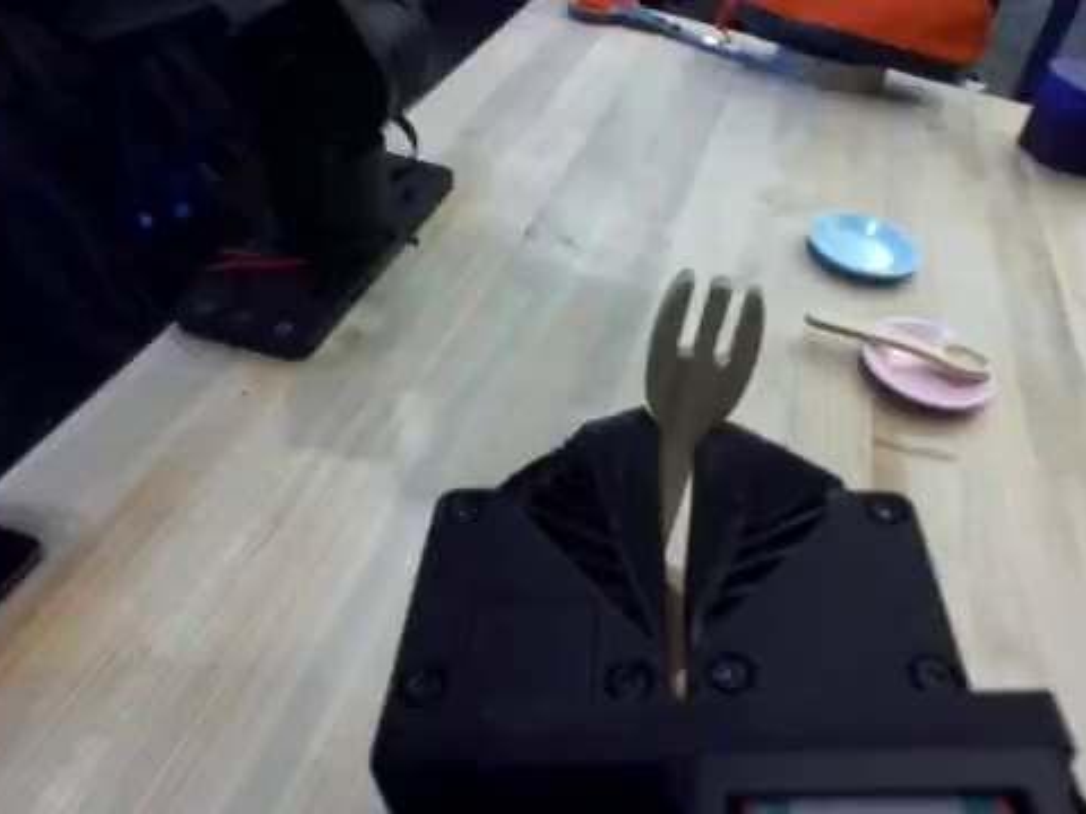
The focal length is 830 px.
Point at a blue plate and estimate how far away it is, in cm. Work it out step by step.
Pixel: (863, 247)
Endpoints: (810, 229), (917, 265)
Apparent size = √((917 - 810)² + (265 - 229)²) = 113 px
Real size ≈ 7.7 cm
Depth = focal length · real size / apparent size = 830 · 7.7 / 113 = 56.6 cm
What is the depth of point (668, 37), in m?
0.843
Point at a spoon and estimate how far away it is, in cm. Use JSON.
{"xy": [962, 362], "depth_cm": 47.7}
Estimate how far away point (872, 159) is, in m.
0.708
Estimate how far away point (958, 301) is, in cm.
55.8
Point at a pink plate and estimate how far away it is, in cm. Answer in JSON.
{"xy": [908, 374], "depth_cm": 47.8}
